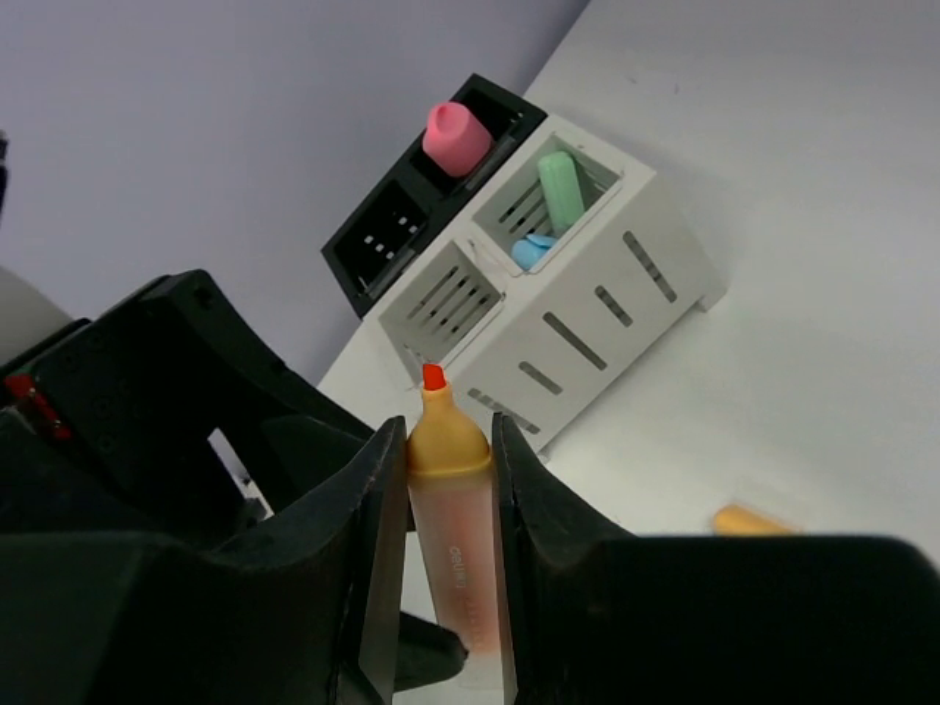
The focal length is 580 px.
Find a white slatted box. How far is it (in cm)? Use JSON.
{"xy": [530, 344], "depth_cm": 33.7}
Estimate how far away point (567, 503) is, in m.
0.09
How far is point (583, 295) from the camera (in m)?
0.33
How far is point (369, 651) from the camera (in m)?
0.09
